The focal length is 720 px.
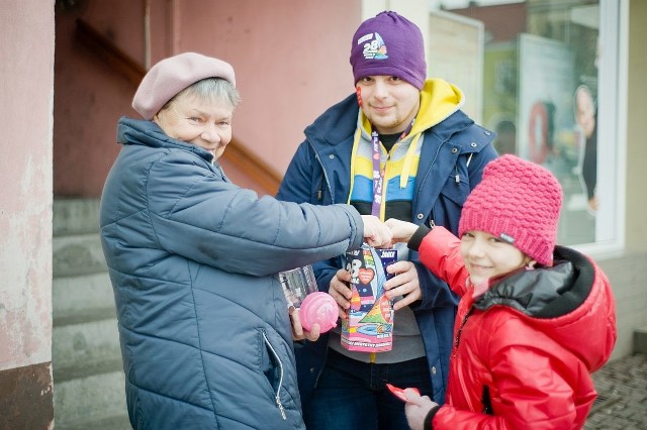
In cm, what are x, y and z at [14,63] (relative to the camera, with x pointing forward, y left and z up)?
(277, 119, 59)

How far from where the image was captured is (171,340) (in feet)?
6.07

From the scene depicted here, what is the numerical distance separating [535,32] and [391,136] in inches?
175

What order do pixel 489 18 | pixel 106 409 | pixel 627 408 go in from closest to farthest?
pixel 106 409
pixel 627 408
pixel 489 18

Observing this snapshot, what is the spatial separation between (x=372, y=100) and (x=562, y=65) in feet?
15.8

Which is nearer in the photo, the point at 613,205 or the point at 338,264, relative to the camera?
the point at 338,264

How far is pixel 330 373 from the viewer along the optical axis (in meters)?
2.53

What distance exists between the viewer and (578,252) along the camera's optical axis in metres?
2.01

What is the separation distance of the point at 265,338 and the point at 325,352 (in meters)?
0.64

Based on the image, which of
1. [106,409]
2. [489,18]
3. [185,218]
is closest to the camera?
[185,218]

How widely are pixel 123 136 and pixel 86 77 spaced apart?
4601 millimetres

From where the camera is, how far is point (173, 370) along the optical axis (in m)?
1.84

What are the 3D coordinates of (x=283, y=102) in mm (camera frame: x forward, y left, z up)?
(5203, 290, 820)

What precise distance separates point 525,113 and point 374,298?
464 centimetres

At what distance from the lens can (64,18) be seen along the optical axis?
20.3 feet

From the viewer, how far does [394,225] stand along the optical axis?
2281 mm

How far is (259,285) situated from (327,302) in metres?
0.30

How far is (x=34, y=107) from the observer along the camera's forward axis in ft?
9.24

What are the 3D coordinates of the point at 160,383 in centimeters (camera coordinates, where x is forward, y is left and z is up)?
(187, 43, -44)

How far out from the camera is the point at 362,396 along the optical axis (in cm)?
250

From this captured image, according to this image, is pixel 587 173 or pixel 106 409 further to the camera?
pixel 587 173

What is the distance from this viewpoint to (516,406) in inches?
69.1

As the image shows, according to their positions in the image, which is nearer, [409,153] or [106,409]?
[409,153]
